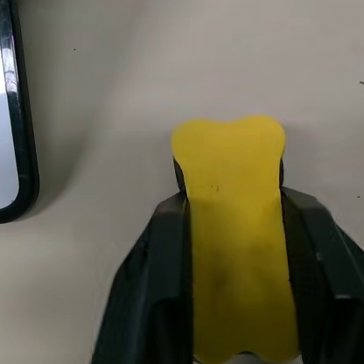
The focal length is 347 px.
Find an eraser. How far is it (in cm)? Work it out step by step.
Location: (230, 149)
Edges: (227, 121), (242, 352)
Size in pixels = √((242 - 227)² + (352 - 121)²) = 231 px
Real size ≈ 5.9 cm
Distance from the camera = focal length × real size / size in pixels = 347 × 5.9 / 231 = 8.9 cm
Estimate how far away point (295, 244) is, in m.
0.08
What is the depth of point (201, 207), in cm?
8.8
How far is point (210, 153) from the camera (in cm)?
9.6
